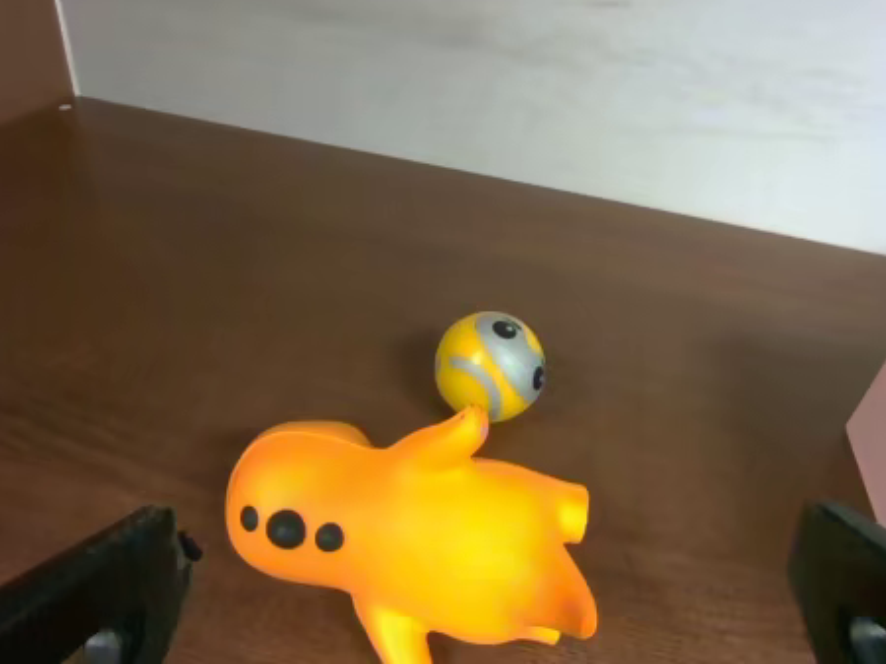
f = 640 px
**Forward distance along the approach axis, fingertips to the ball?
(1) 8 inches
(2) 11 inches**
(1) 8 inches

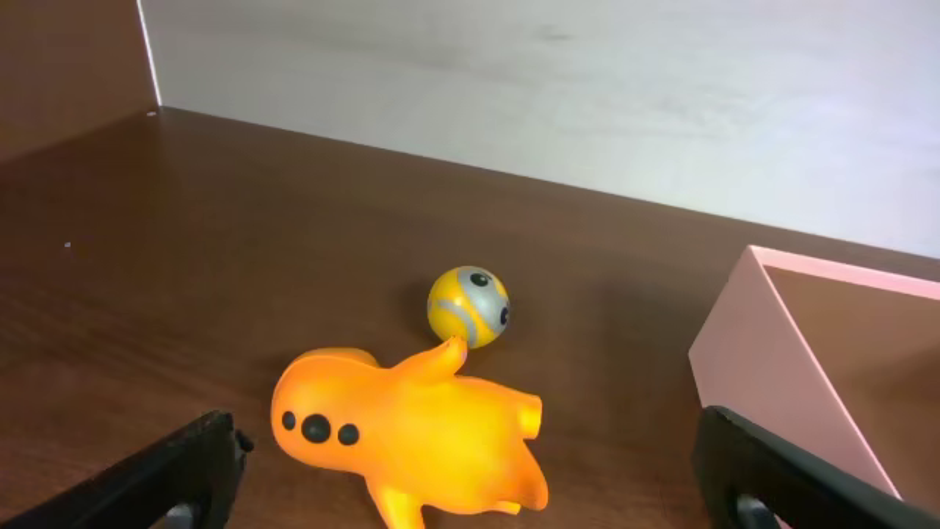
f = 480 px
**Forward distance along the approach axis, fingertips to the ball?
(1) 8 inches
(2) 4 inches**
(1) 8 inches

